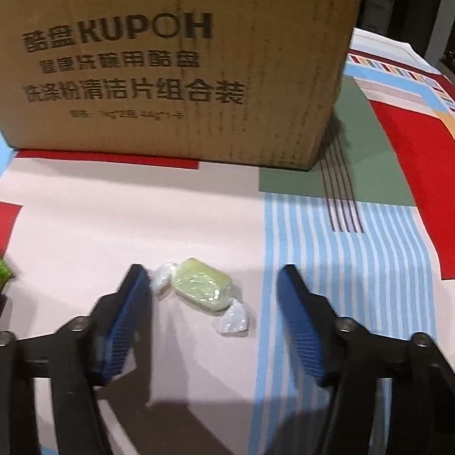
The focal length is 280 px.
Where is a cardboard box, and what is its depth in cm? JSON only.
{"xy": [179, 23], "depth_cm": 10.2}
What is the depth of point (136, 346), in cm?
10.4
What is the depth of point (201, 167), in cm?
17.0
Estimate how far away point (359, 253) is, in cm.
13.1
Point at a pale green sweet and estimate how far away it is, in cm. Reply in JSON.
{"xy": [202, 284], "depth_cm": 11.2}
